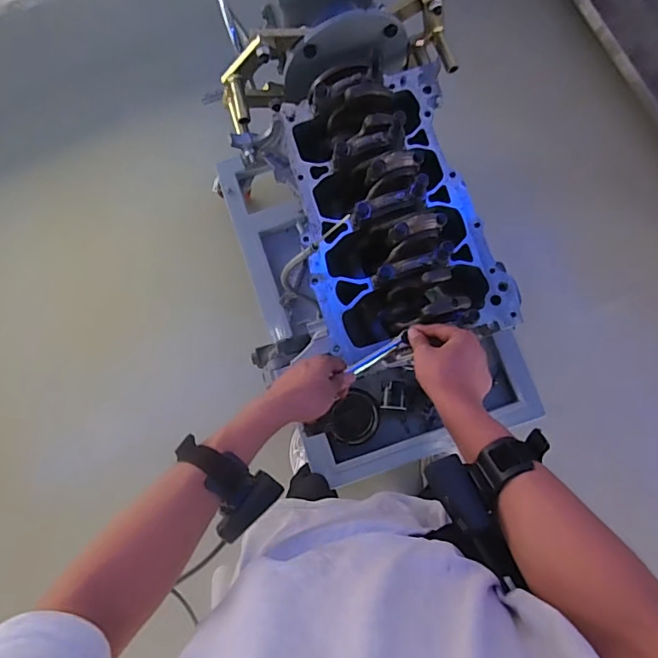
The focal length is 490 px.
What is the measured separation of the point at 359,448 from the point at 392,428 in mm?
97

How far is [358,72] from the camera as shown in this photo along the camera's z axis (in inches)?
25.47

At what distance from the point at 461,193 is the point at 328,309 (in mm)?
237

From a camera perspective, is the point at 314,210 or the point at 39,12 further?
the point at 39,12

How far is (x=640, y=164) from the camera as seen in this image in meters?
1.56

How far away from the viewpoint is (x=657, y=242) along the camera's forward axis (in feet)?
5.48

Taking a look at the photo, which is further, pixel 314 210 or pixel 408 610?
pixel 314 210

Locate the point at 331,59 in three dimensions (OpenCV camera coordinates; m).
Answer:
(0.003, -0.395, 0.714)

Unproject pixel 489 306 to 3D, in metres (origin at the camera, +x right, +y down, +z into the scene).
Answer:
(0.209, -0.029, 0.636)

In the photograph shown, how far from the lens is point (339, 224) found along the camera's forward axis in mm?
665

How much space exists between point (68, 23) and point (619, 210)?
202.4cm

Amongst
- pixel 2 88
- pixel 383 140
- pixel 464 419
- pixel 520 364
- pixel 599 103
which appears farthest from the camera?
pixel 2 88

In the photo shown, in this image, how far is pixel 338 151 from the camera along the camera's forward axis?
25.19 inches

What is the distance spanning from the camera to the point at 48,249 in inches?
73.22

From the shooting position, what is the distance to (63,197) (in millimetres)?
1860

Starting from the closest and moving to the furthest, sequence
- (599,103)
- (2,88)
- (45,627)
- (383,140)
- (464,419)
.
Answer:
1. (45,627)
2. (464,419)
3. (383,140)
4. (599,103)
5. (2,88)

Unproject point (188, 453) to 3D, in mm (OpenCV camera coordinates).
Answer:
(-126, 112, 439)

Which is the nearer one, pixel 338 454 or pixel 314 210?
pixel 314 210

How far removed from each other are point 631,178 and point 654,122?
221mm

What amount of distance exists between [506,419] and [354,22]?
0.93 meters

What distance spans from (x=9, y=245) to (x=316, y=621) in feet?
6.58

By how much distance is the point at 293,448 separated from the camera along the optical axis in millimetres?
1339

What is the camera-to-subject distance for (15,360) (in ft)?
5.80
